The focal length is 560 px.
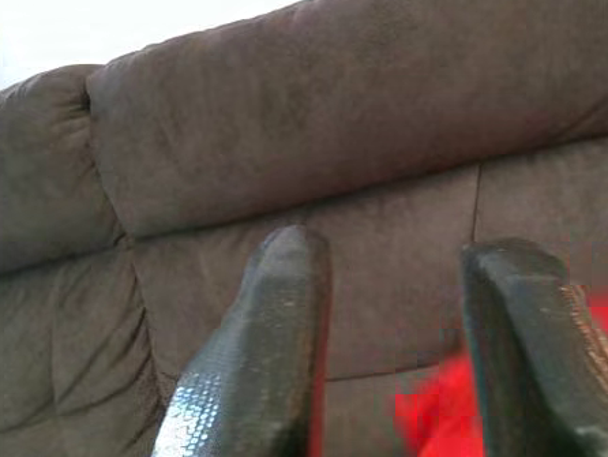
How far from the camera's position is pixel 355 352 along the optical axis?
584 millimetres

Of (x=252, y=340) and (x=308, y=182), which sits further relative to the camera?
(x=308, y=182)

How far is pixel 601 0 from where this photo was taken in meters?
0.436

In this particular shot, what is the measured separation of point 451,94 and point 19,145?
0.491m

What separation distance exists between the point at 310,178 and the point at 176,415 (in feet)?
1.665

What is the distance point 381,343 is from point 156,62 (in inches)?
14.85

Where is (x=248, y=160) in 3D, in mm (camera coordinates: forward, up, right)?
(565, 69, -54)

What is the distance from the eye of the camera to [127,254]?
0.696m

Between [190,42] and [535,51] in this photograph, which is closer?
[535,51]

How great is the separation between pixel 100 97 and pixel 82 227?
0.522 feet

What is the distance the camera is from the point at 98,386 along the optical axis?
2.359 feet

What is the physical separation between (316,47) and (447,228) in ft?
0.705

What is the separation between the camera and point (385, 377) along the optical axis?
0.580 meters

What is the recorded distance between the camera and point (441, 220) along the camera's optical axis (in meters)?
0.539

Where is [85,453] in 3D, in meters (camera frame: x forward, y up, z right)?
(0.730, -0.286, -0.275)

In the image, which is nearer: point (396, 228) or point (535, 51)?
point (535, 51)

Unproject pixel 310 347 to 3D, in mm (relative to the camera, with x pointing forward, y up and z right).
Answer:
(63, -14, 1)

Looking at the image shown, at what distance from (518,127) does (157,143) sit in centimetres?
36.7

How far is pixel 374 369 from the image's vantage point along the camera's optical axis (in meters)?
0.581

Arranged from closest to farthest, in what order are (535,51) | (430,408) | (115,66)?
1. (535,51)
2. (430,408)
3. (115,66)

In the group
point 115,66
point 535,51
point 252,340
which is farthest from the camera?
point 115,66

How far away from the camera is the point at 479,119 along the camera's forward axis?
49.3 centimetres

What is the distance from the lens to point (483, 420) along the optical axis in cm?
8.0
